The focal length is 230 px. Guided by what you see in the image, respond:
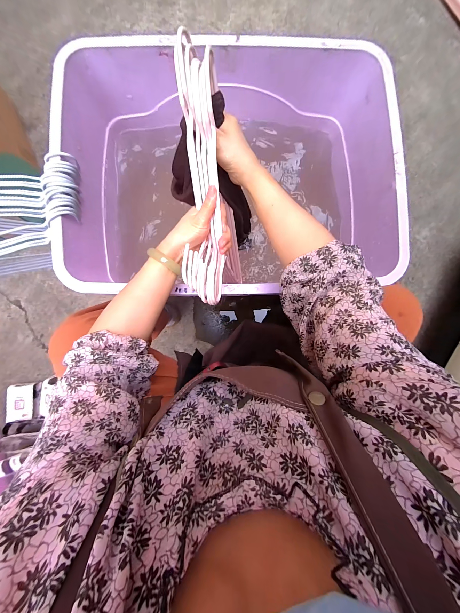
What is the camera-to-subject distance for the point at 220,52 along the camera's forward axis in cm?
48.6

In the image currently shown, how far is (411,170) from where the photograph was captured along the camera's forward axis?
3.325 ft

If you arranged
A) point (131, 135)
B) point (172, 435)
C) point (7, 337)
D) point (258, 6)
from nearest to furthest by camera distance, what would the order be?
point (172, 435) → point (131, 135) → point (7, 337) → point (258, 6)

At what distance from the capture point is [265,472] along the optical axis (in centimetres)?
19.0

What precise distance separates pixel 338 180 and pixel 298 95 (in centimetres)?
23.8

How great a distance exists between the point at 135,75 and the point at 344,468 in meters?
0.887

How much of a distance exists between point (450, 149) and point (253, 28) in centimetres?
103.2

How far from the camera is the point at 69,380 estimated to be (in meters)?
0.267

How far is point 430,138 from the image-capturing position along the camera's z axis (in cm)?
104.1

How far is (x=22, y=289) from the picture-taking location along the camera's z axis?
2.801 ft

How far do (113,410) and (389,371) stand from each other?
27.9cm

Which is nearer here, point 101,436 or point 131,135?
point 101,436

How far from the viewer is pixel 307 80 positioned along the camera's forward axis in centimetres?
56.0

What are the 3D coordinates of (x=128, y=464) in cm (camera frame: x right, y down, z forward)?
(-7.8, 12.2, 17.5)

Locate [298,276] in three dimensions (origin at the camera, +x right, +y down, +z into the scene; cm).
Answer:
(9.6, -4.3, 31.7)

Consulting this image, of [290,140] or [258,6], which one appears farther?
[258,6]

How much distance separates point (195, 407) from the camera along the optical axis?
0.790ft

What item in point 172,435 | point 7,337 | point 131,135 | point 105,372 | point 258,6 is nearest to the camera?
point 172,435

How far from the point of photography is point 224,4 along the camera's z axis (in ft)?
3.198

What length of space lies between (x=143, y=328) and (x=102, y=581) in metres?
0.250

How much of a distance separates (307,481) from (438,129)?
5.100ft

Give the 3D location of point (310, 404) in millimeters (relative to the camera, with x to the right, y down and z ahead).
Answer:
(77, 94, 218)

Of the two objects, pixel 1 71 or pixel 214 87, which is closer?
pixel 214 87
